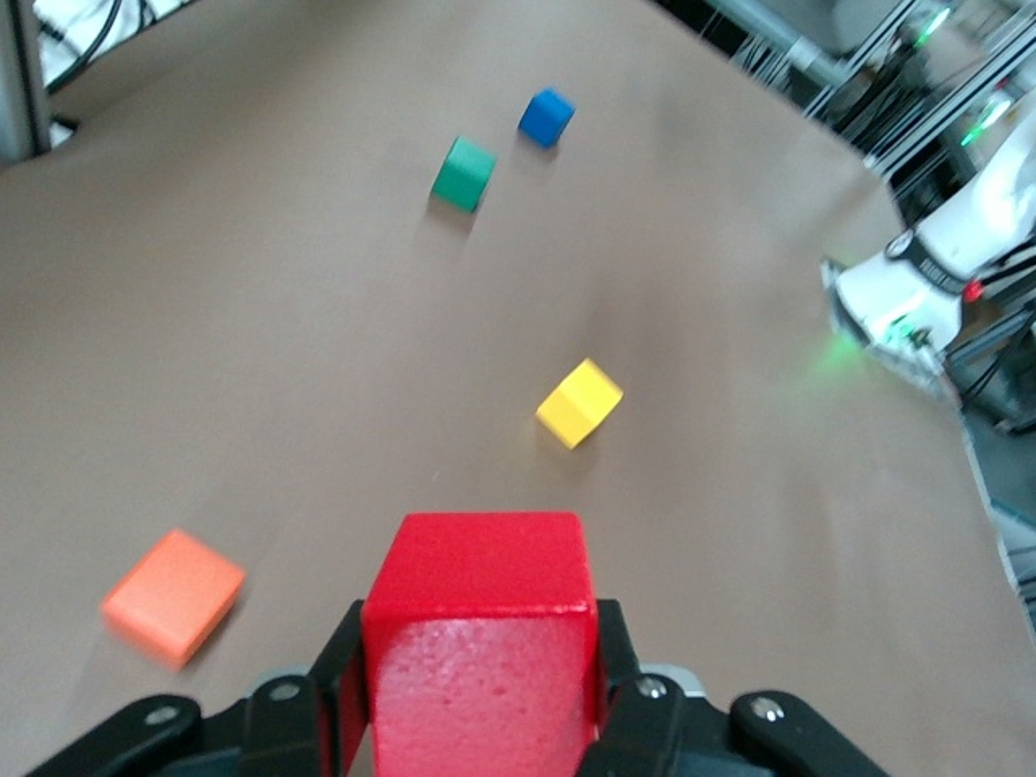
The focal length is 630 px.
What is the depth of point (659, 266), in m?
0.836
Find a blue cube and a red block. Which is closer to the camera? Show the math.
Blue cube: at (547, 115), depth: about 81.1 cm
Red block: at (476, 624), depth: about 13.0 cm
Compare the depths: 13.0 < 81.1
Closer: red block
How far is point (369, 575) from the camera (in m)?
0.444
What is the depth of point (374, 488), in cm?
48.1
